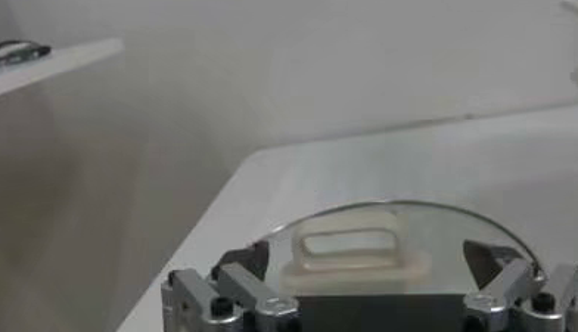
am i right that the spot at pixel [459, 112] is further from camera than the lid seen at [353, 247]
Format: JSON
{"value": true}
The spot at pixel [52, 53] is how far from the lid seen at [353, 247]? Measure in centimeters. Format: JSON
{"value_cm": 46.6}
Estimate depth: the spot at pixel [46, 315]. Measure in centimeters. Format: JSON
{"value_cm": 104.1}
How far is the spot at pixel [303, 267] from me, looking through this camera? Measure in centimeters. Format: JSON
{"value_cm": 37.9}
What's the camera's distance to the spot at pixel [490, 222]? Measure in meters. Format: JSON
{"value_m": 0.429}
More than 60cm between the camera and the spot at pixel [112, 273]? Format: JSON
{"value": true}
